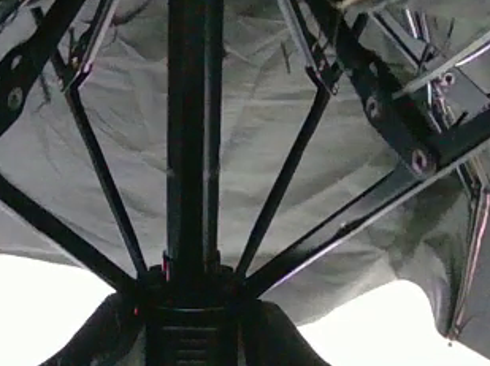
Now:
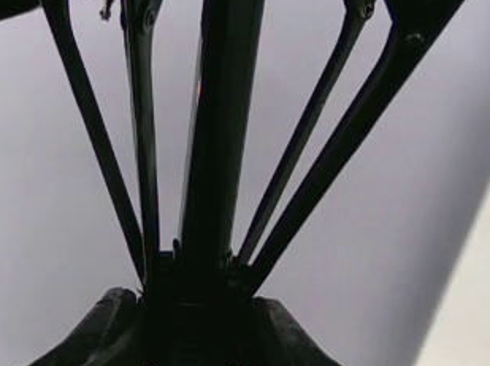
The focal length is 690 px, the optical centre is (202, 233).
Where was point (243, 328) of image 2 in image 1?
on the gripper
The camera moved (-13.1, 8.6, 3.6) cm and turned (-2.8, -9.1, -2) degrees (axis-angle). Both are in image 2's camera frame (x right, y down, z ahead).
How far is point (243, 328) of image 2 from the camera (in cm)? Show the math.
Same point in image 1: it moves with the camera, so can't triangulate
Estimated depth ≈ 13.5 cm
